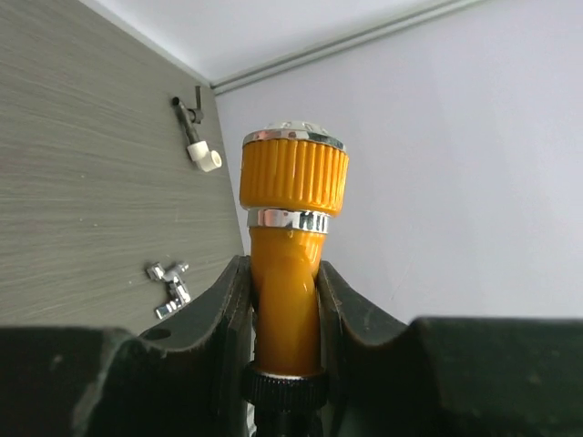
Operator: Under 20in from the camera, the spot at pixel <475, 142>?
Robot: no
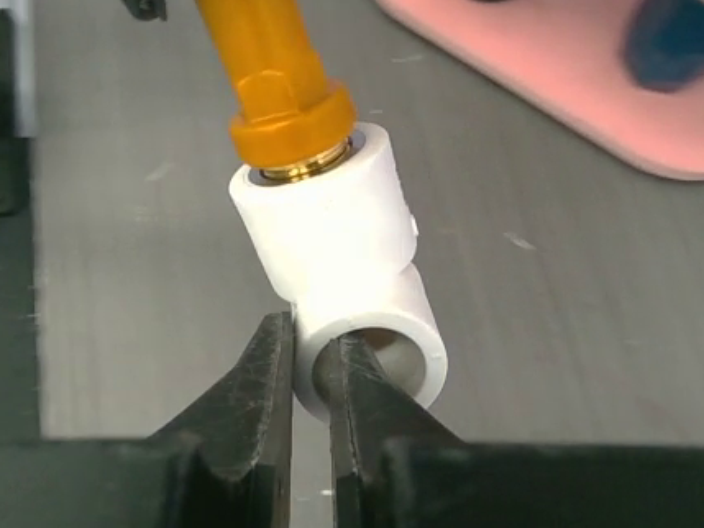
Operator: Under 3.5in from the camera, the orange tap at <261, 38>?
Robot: no
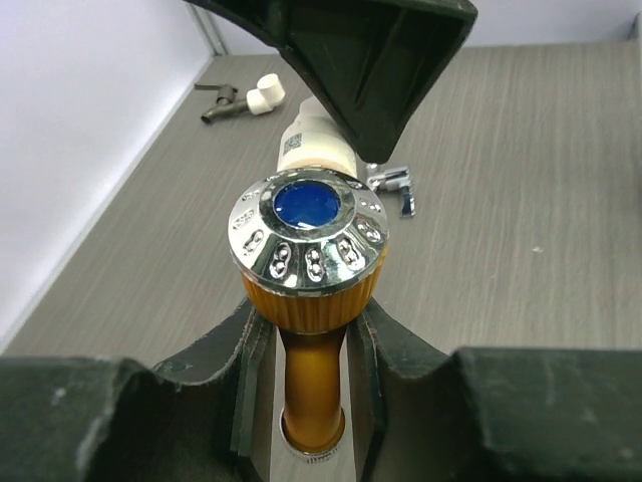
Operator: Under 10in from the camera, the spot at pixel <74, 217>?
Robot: no
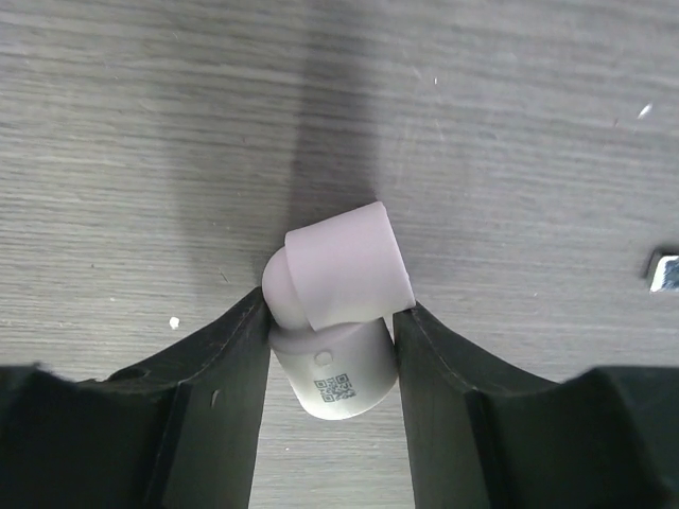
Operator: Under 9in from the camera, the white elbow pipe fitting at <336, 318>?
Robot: yes
